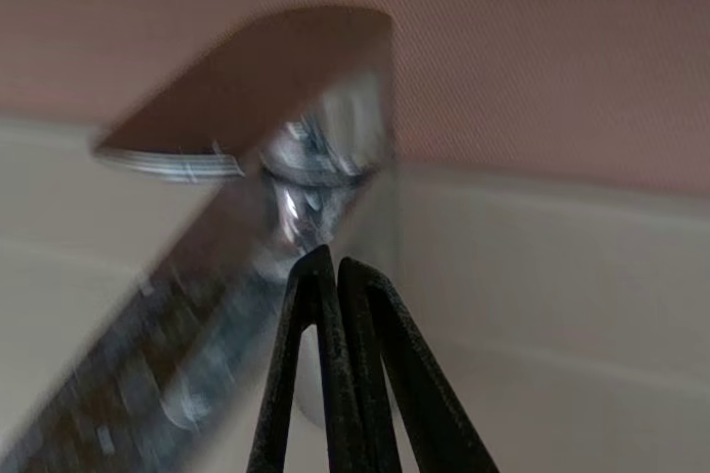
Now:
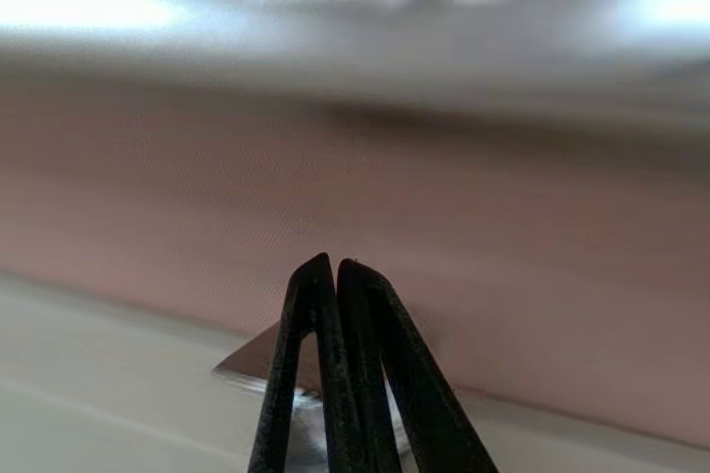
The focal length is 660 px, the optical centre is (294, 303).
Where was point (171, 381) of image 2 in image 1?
[145, 210]
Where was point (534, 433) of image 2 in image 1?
[520, 205]
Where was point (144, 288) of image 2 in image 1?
[108, 100]
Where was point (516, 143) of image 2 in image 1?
out of view
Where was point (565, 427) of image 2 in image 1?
[554, 197]
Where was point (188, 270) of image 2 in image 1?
[149, 67]
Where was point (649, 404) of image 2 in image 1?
[643, 154]
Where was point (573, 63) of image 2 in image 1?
out of view
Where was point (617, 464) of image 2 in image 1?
[611, 230]
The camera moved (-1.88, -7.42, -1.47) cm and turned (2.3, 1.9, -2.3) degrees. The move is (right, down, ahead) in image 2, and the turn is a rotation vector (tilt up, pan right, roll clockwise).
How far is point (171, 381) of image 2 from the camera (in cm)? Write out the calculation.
In image 1: (145, 210)
Lens distortion: small
Without the rotation = (145, 210) rotated by (-2.3, -1.9, 2.3) degrees = (126, 230)
Disparity in y = 230 − 381 = -151 px
Pixels from centre = 230 − 303 = -73 px
Depth = (focal length × move down − pixels from centre × move ahead) ÷ disparity = (660 × (-7.42) − (-73) × (-1.47)) ÷ (-151) = (-4897.2 − 107.31) ÷ (-151) = -5004.51 ÷ (-151) = 33.1 cm
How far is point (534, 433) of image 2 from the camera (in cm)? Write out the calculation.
In image 1: (520, 205)
Lens distortion: small
Without the rotation = (520, 205) rotated by (-2.3, -1.9, 2.3) degrees = (498, 241)
Disparity in y = 241 − 433 = -192 px
Pixels from centre = 241 − 303 = -62 px
Depth = (focal length × move down − pixels from centre × move ahead) ÷ disparity = (660 × (-7.42) − (-62) × (-1.47)) ÷ (-192) = (-4897.2 − 91.14) ÷ (-192) = -4988.34 ÷ (-192) = 26.0 cm
